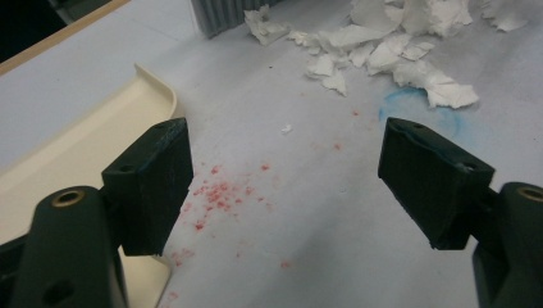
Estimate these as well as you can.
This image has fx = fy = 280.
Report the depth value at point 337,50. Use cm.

Depth: 21.9cm.

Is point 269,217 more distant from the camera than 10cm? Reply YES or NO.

YES

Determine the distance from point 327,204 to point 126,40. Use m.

0.291m

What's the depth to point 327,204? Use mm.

148mm from the camera.

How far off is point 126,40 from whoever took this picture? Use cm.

Approximately 30.6cm.

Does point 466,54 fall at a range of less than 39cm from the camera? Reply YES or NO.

YES

